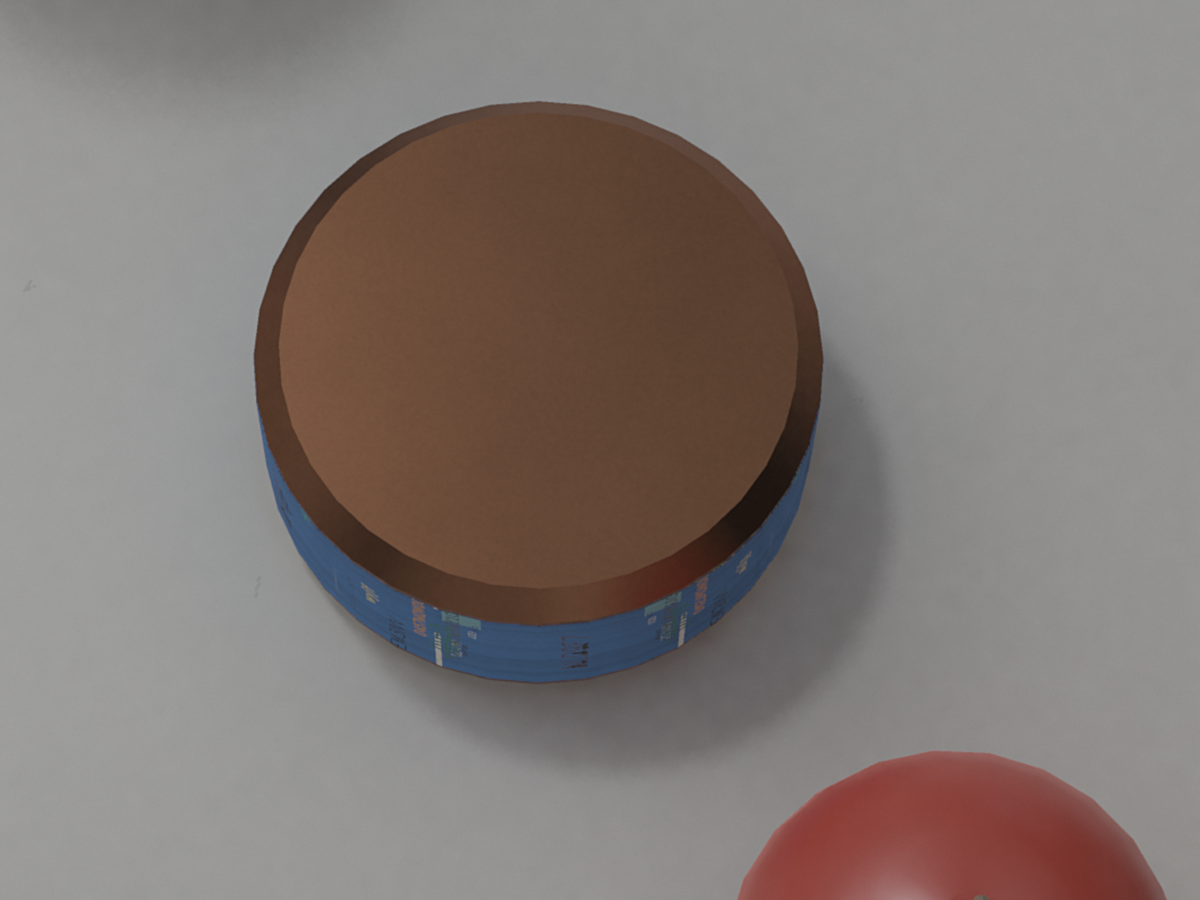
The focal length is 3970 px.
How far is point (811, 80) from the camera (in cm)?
64.5
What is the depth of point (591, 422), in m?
0.583
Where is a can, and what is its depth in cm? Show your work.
Pixel: (538, 390)
Edges: (518, 103), (563, 681)
Span in pixels = sqrt((563 - 518)**2 + (681 - 103)**2) = 580 px
Real span ~ 8.8 cm
Distance from the camera = focal length * real span / span in pixels = 3970 * 8.8 / 580 = 60.2 cm
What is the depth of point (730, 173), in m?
0.603
